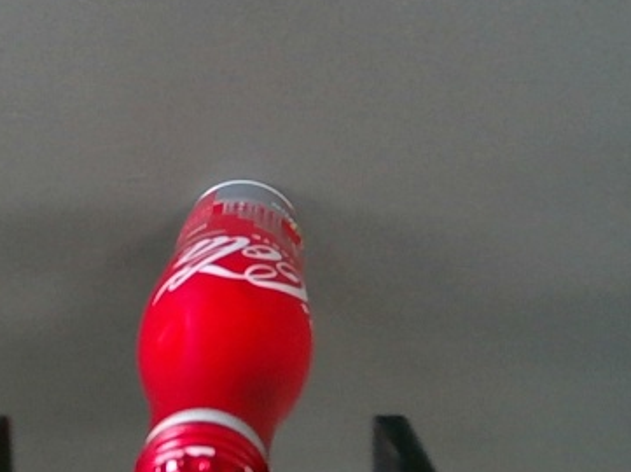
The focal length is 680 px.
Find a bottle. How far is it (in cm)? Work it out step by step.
Location: (224, 341)
Opposite edges: (143, 380), (300, 390)
Apparent size = sqrt((300 - 143)^2 + (390 - 380)^2) = 157 px
Actual size ≈ 4.1 cm
Depth = focal length * actual size / apparent size = 680 * 4.1 / 157 = 17.8 cm
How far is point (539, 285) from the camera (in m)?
0.300
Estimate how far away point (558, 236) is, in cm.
29.4
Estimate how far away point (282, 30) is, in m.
0.277
